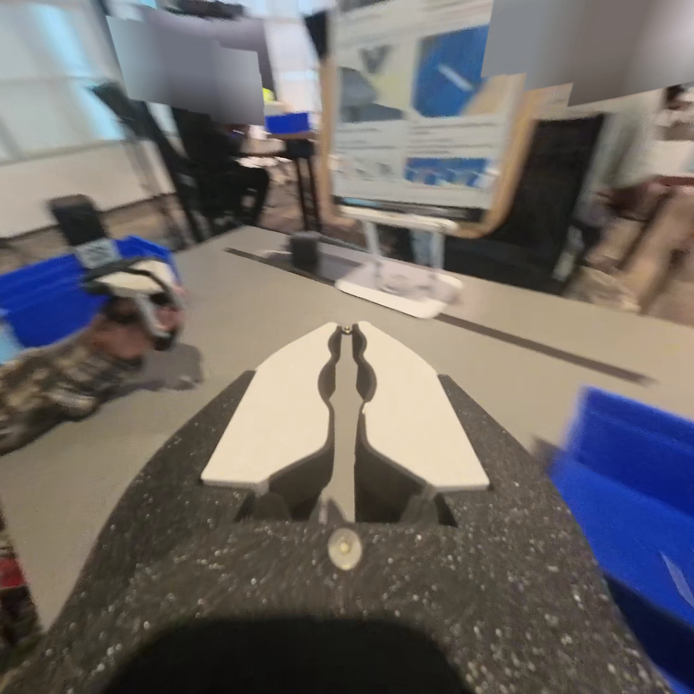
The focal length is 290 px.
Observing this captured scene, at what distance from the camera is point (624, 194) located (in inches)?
36.33

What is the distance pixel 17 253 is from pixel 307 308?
14.699ft

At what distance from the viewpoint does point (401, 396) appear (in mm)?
86

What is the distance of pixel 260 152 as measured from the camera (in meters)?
2.283

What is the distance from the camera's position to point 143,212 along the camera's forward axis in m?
4.120

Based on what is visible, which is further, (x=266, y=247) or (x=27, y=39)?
(x=27, y=39)

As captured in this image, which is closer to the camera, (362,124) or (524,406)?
(524,406)

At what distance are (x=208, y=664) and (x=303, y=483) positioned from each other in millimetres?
33

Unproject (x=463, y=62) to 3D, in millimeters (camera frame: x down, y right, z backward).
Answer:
(-353, 144, -361)

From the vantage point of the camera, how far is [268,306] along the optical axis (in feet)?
1.992

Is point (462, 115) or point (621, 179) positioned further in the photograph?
point (621, 179)

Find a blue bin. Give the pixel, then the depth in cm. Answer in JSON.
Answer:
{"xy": [635, 484], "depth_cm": 28.7}

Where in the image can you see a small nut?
(347, 330)

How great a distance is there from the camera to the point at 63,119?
359.9 cm

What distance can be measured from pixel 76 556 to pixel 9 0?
5.702 meters

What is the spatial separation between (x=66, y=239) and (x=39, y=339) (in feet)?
0.933

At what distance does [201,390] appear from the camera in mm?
443

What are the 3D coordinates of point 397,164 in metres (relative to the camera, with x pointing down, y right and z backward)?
(-0.287, 0.080, -0.458)

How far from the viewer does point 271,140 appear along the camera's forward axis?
2520mm
